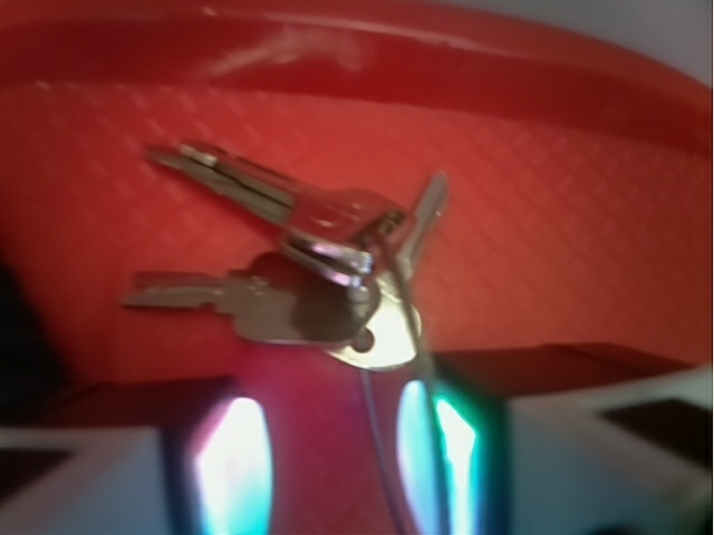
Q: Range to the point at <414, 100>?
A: Roughly 8.8 cm.
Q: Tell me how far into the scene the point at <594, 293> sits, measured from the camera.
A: Roughly 8.8 cm.
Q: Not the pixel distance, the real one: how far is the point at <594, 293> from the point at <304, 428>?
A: Roughly 7.7 cm.
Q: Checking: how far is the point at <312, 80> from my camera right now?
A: Roughly 8.4 cm.
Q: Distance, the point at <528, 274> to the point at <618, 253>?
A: Roughly 2.8 cm.
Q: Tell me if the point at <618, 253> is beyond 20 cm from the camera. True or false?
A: False.
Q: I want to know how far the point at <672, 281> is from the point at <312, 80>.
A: Roughly 10.7 cm.
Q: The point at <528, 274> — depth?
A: Roughly 8.7 cm.
